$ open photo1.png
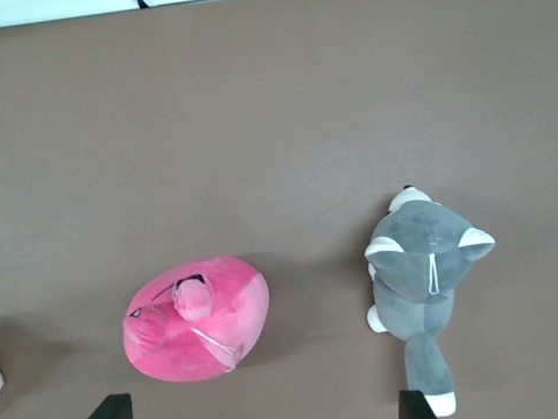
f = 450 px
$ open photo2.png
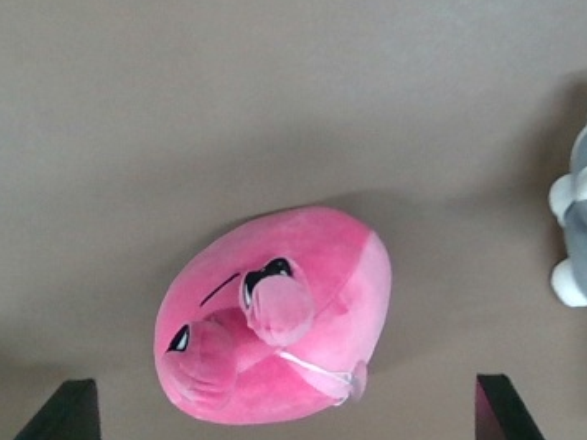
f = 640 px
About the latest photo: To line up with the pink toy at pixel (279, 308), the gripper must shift left.
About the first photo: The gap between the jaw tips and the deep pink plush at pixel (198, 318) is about 32.1 centimetres.
